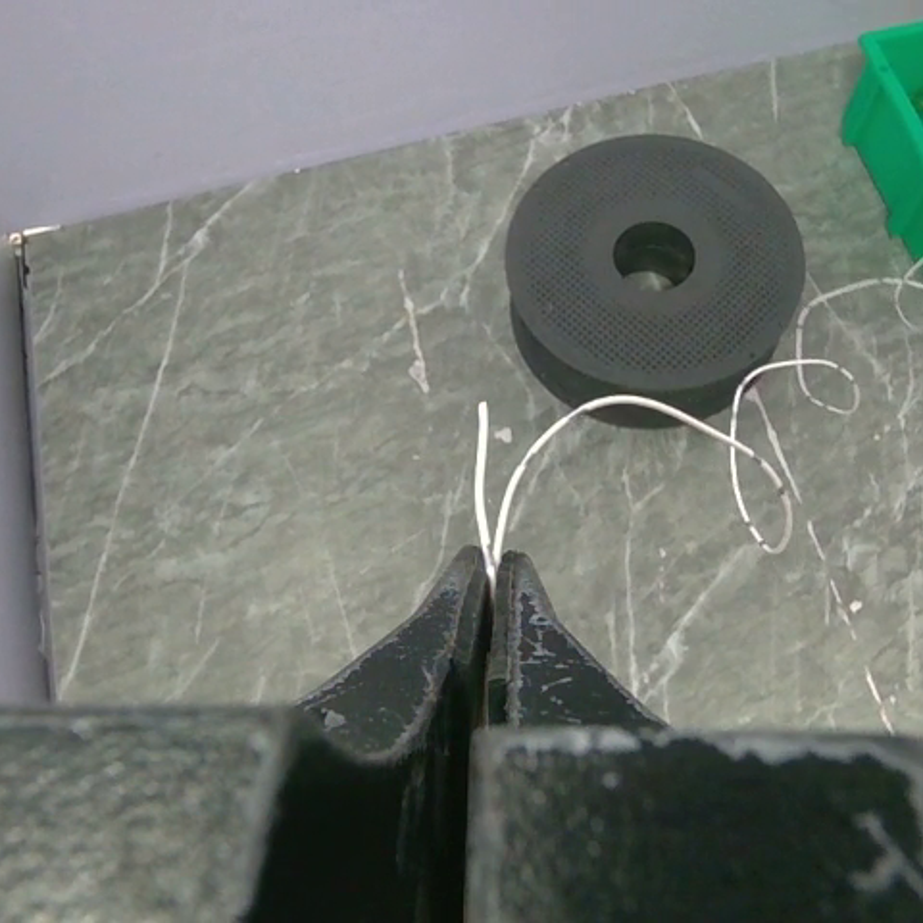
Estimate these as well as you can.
Reading the photo right to left like a line of Arabic text, do you come to the black spool after or before the photo's centre? Answer: before
Sliding the black spool straight sideways out of the frame, which way is the shorter trip, left or right? Answer: right
